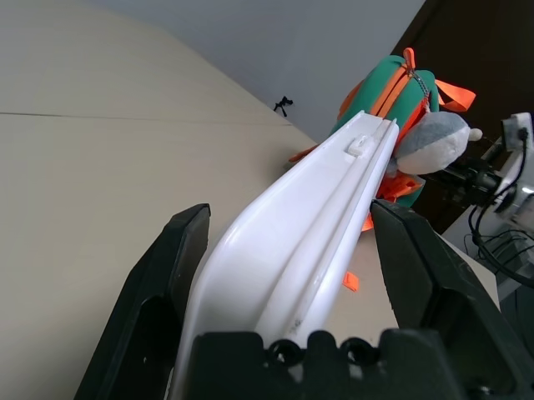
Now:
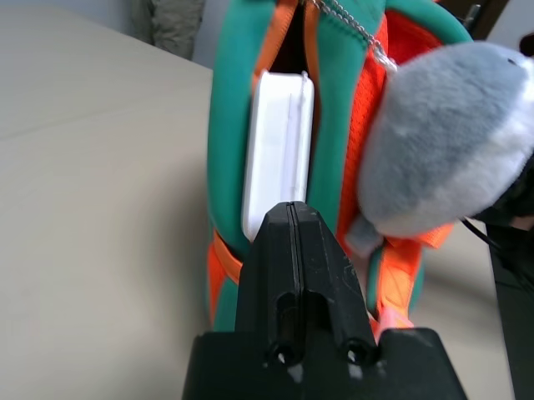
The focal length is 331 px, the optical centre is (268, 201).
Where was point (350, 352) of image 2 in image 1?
on the gripper
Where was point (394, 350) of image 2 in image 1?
on the gripper
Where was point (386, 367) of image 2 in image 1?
on the gripper
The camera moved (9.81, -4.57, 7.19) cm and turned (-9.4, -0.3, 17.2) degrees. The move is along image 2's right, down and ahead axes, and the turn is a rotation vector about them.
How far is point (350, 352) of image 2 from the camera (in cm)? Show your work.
Match in image 1: it moves with the camera, so can't triangulate
Depth ≈ 6.4 cm
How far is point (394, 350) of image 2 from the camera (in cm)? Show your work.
Match in image 1: it moves with the camera, so can't triangulate
Depth ≈ 6.2 cm
